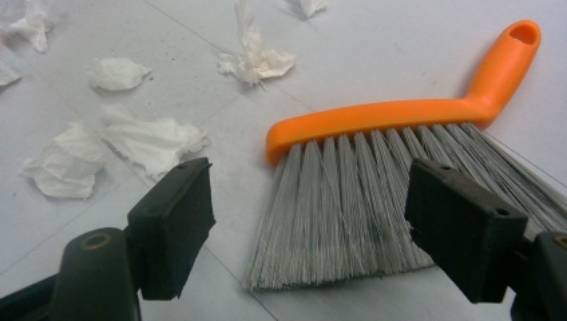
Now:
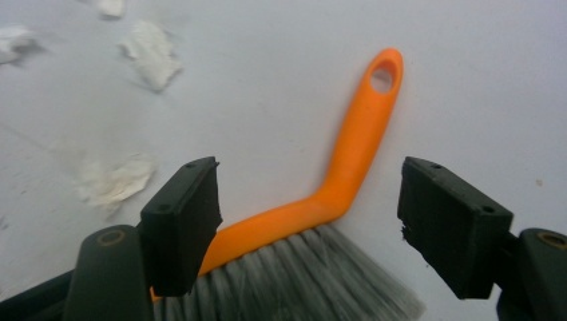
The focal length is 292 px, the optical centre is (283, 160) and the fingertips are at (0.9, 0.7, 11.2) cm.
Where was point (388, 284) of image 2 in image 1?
[547, 188]
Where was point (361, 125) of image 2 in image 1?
[505, 59]
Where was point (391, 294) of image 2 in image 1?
[554, 198]
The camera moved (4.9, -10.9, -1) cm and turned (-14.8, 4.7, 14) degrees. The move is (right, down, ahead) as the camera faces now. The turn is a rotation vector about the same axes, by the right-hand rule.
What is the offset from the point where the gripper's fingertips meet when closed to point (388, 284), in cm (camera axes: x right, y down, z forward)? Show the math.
Same point in image 1: (547, 188)
Lens distortion: small
Corrected for the turn = (547, 188) rotated by (14.8, -4.7, -14) degrees = (505, 53)
Disparity in y = 53 - 284 = -231 px
Pixels from centre = 53 - 160 = -107 px
Depth = (focal length * move down - pixels from centre * move ahead) / disparity = (292 * (-10.9) - (-107) * (-1)) / (-231) = (-3182.8 - 107) / (-231) = -3289.8 / (-231) = 14.2 cm
Right of the camera = (x - centre x) * depth / focal length = (388 - 283) * 14.2 / 292 = 5.1 cm
Down from the camera = (y - centre y) * depth / focal length = (284 - 160) * 14.2 / 292 = 6.0 cm
Offset = (right, down, depth) - fingertips = (5.1, 6.0, 14.2) - (0.9, 0.7, 11.2) = (4.2, 5.3, 3.0) cm
Would closing now pinch that exact spot? no
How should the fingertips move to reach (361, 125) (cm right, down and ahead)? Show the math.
Same point in image 1: (505, 59)
Lens distortion: small
Corrected for the turn = (505, 59) rotated by (14.8, -4.7, -14) degrees = (458, -83)
Disparity in y = -83 - 125 = -208 px
Pixels from centre = -83 - 160 = -243 px
Depth = (focal length * move down - pixels from centre * move ahead) / disparity = (292 * (-10.9) - (-243) * (-1)) / (-208) = (-3182.8 - 243) / (-208) = -3425.8 / (-208) = 16.5 cm
Right of the camera = (x - centre x) * depth / focal length = (361 - 283) * 16.5 / 292 = 4.4 cm
Down from the camera = (y - centre y) * depth / focal length = (125 - 160) * 16.5 / 292 = -2.0 cm
Offset = (right, down, depth) - fingertips = (4.4, -2.0, 16.5) - (0.9, 0.7, 11.2) = (3.5, -2.7, 5.3) cm
Would closing now pinch that exact spot? no
